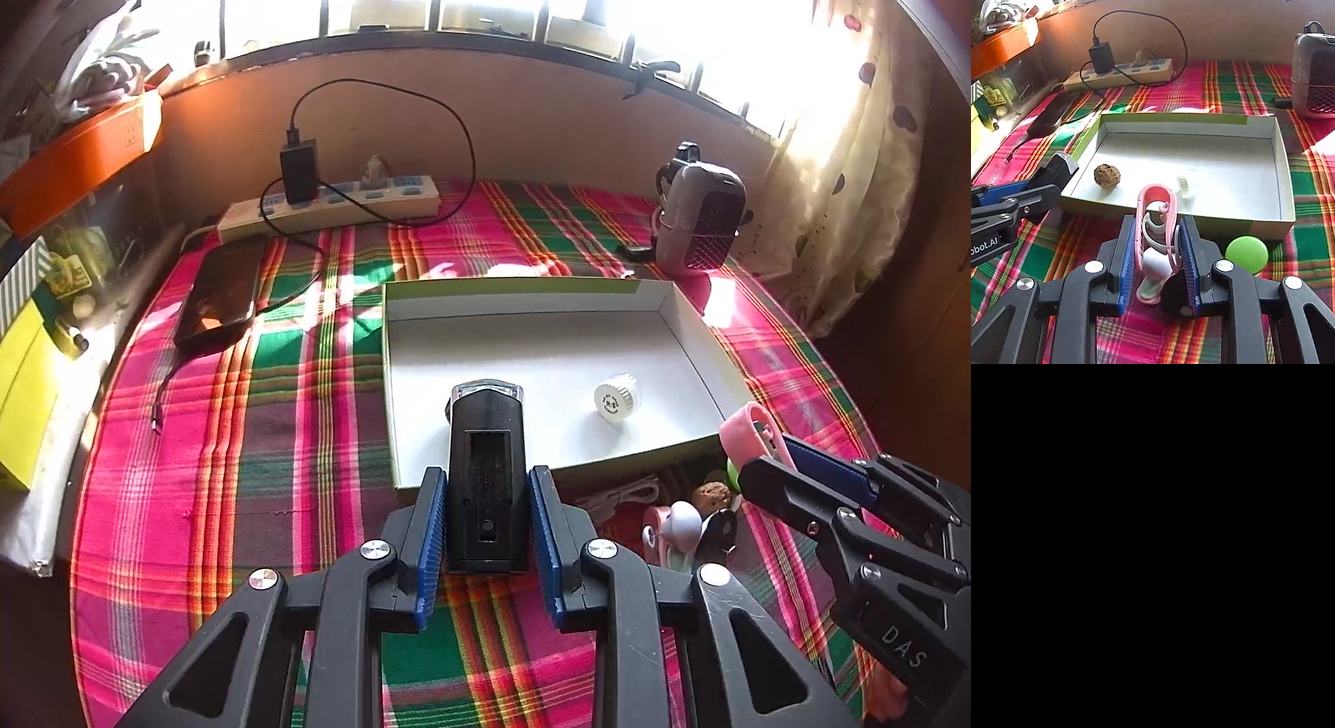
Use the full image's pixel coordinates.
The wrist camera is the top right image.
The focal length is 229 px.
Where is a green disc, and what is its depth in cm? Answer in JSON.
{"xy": [1247, 254], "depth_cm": 15.3}
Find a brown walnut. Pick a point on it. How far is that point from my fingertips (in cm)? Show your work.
Where the fingertips would meet: pixel (1157, 228), depth ≈ 12.9 cm
Brown walnut: pixel (1106, 177), depth ≈ 24.2 cm
Forward = object depth − fingertip depth = 24.2 − 12.9 = 11.3 cm
Right of the fingertips ≈ -5.4 cm
Down from the fingertips ≈ -2.3 cm
Straight-line distance = √(forward² + right² + down²) = √(11.3² + (-5.4)² + (-2.3)²) = 12.7 cm
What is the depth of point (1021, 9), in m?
0.389
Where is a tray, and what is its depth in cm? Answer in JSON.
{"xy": [1284, 169], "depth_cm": 20.7}
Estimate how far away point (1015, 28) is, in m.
0.406
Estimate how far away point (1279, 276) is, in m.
0.159
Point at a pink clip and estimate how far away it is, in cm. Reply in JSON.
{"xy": [1157, 213], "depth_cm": 12.2}
